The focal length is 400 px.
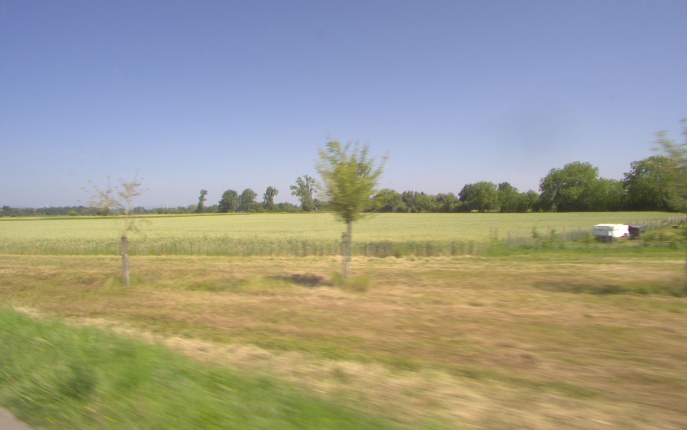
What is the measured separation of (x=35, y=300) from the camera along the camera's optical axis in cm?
1063

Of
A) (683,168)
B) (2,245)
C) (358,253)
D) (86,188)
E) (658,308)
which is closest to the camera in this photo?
(658,308)

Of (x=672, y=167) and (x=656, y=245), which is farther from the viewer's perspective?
(x=656, y=245)

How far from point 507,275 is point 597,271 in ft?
12.0

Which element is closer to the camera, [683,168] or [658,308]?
[658,308]

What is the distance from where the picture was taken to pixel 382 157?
36.1 feet

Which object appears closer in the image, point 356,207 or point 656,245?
point 356,207

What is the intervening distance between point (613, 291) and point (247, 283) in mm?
9437

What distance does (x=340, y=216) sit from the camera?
34.2ft

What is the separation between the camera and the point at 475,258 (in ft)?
57.6

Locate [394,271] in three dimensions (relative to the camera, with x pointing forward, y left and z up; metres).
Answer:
(14.30, -1.82, -1.92)

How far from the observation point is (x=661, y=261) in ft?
53.9

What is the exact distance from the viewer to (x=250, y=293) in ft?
35.0

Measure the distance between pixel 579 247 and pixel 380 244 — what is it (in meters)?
11.6

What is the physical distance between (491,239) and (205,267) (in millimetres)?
13977

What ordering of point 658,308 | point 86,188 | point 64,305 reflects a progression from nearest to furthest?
1. point 658,308
2. point 64,305
3. point 86,188

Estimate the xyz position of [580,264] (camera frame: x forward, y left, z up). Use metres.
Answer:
(16.11, -9.67, -1.91)

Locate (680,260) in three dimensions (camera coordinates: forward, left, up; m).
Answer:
(16.32, -14.04, -1.82)

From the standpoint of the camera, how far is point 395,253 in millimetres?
18652

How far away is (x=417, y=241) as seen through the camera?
62.8 ft

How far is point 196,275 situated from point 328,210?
600cm

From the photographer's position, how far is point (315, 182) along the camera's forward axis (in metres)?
11.1

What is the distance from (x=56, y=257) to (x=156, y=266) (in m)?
7.56
